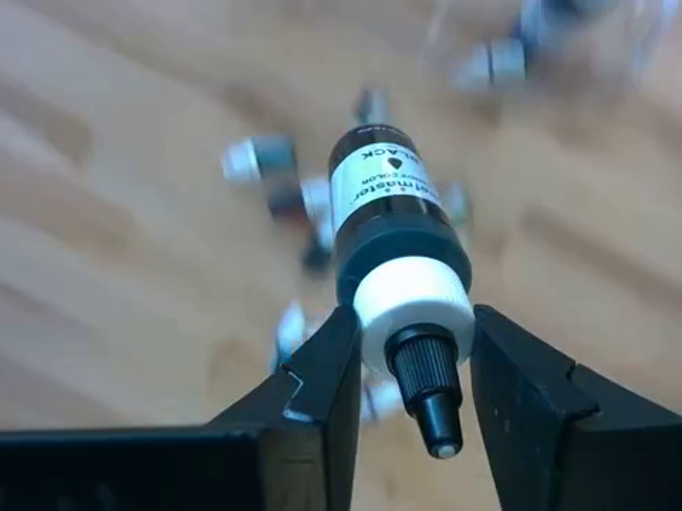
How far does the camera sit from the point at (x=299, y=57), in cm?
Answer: 31.1 cm
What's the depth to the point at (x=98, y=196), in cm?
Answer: 33.4 cm
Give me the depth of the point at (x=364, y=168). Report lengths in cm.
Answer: 14.0 cm
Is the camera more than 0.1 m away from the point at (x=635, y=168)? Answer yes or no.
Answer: yes
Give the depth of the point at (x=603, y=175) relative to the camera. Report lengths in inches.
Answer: 11.7 in
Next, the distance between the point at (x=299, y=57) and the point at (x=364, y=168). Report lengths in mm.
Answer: 204 mm
